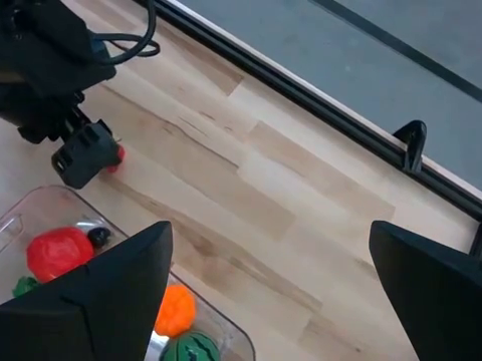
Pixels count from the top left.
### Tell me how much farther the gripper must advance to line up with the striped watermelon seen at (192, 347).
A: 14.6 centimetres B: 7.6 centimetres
A

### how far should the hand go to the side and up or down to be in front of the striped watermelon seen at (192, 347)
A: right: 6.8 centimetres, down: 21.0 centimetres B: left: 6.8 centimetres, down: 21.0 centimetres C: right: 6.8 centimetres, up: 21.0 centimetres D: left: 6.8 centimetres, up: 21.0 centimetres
B

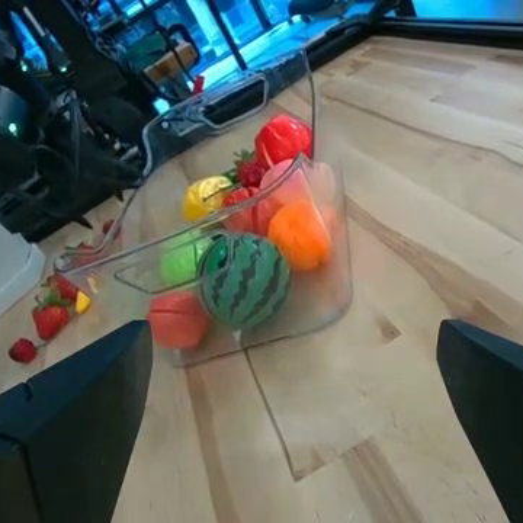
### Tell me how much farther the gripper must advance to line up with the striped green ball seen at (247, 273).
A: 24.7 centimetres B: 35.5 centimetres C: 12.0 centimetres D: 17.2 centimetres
D

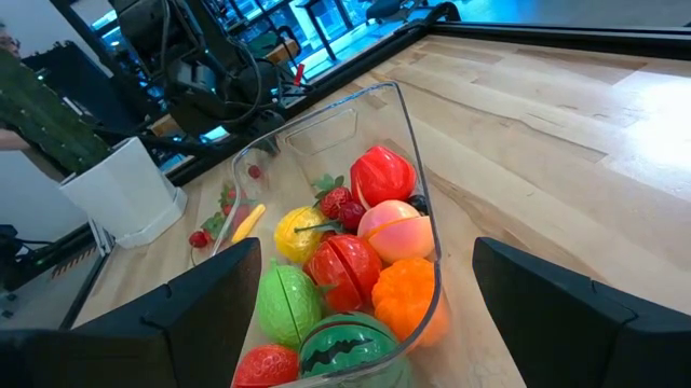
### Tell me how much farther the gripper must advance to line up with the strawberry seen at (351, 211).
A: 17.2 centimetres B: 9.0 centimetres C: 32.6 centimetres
A

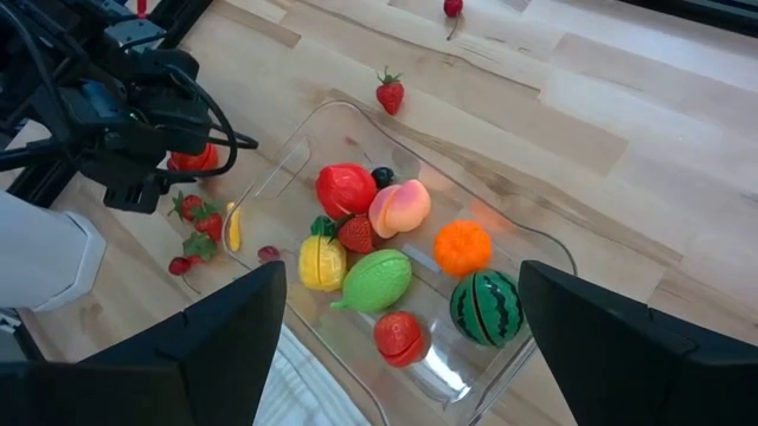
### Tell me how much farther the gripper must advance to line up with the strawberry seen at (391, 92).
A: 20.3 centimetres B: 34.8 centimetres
B

